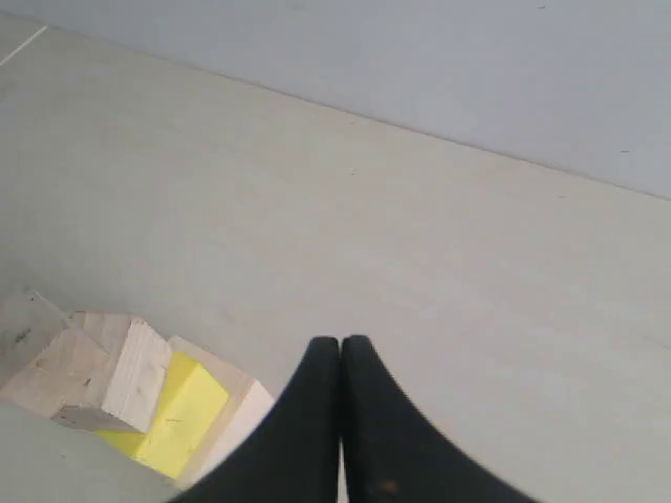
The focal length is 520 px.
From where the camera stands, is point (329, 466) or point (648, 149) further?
point (648, 149)

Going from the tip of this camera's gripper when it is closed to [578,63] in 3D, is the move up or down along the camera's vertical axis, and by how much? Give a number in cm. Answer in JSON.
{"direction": "up", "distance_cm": 16.6}

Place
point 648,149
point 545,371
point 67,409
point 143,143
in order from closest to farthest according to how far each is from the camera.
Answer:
point 67,409 < point 545,371 < point 648,149 < point 143,143

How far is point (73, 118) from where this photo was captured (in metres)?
0.684

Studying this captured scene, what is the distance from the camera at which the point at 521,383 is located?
0.399 m

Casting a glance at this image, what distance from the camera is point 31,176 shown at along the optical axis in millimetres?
634

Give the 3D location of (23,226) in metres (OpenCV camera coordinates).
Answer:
(-0.350, -0.005, 0.589)

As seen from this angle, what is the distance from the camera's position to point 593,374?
0.394 m

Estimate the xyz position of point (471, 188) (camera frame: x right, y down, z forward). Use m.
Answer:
(0.136, -0.043, 0.510)

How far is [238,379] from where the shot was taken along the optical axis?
0.358 metres

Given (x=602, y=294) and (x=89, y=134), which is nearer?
(x=602, y=294)

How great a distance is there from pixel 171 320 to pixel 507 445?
0.307 meters

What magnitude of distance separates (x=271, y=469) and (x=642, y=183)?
19.78 inches

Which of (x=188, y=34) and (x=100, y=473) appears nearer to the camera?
(x=100, y=473)

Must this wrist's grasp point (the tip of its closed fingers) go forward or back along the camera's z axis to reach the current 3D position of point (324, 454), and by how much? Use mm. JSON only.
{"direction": "back", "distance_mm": 48}

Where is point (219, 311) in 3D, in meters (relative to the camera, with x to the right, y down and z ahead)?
(-0.106, 0.075, 0.481)

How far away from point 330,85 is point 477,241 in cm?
24.7

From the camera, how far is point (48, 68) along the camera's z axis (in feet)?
2.491

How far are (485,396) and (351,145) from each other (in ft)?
0.975

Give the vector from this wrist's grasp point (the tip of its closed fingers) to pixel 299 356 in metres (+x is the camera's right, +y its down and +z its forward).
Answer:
(-0.031, 0.074, 0.323)

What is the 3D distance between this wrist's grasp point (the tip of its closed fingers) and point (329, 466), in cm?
5.0

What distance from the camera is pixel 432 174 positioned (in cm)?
52.8

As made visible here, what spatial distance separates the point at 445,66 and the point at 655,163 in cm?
20.0

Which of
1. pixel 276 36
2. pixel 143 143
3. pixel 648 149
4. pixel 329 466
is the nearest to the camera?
pixel 329 466

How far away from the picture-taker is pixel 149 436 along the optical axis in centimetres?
28.8

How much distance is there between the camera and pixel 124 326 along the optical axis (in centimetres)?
26.9

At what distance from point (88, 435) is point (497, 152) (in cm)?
46.0
